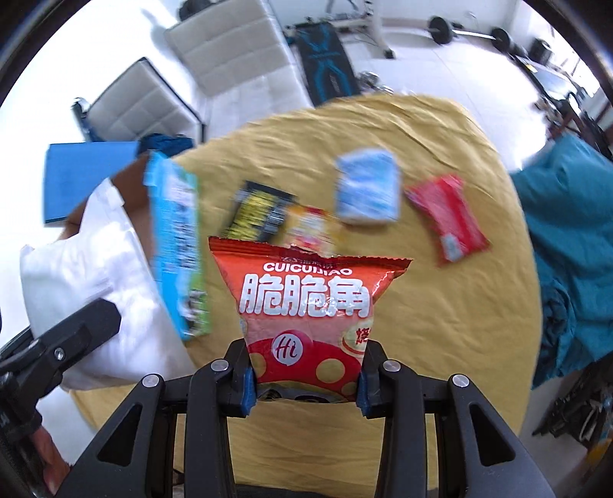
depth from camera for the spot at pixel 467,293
About 237 mm.
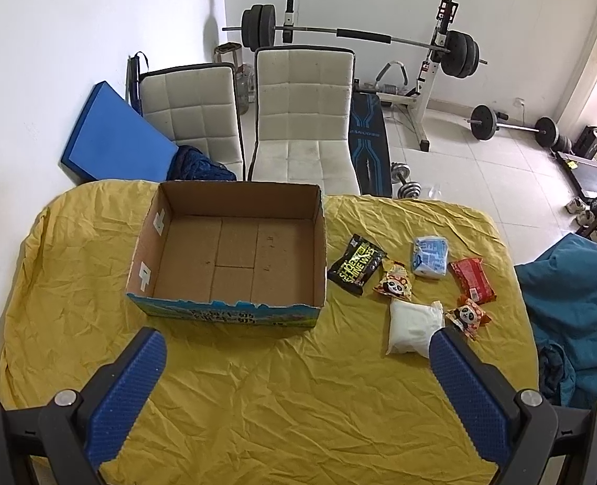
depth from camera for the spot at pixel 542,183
About 1871 mm.
